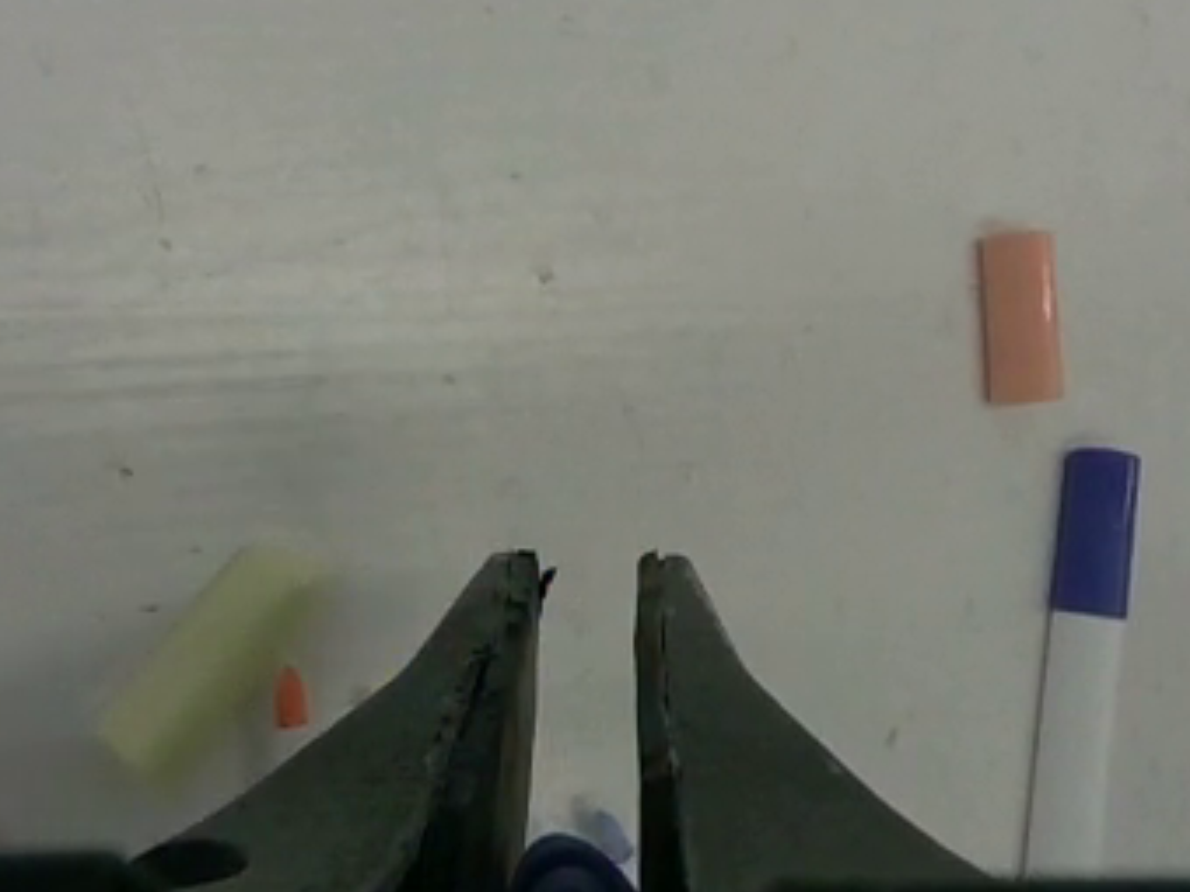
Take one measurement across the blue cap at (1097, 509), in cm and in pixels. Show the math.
Actual size ≈ 3.0 cm
Edge pixels: (1088, 612), (1103, 448)
Apparent size = √((1103 - 1088)² + (612 - 448)²) = 165 px
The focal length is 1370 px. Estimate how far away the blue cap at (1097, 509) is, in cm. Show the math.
Distance from the camera = focal length · actual size / apparent size = 1370 · 3.0 / 165 = 24.9 cm
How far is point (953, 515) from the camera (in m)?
0.239
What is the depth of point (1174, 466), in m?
0.268
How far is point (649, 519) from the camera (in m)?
0.209
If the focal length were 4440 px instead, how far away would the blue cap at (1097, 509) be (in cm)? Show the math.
Distance from the camera = focal length · actual size / apparent size = 4440 · 3.0 / 165 = 80.7 cm
